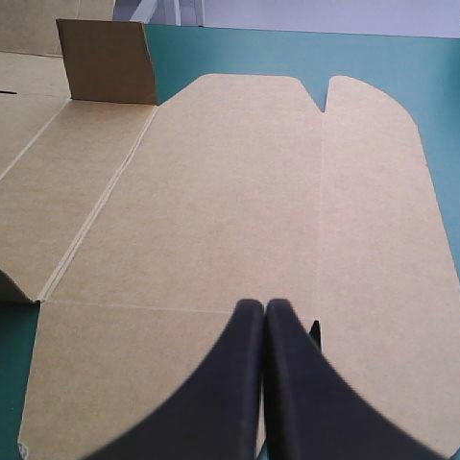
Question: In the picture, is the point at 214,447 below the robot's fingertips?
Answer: yes

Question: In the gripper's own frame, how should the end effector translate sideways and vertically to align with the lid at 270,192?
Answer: 0.9 cm to the right, then 6.1 cm down

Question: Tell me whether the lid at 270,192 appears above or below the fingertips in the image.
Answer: above

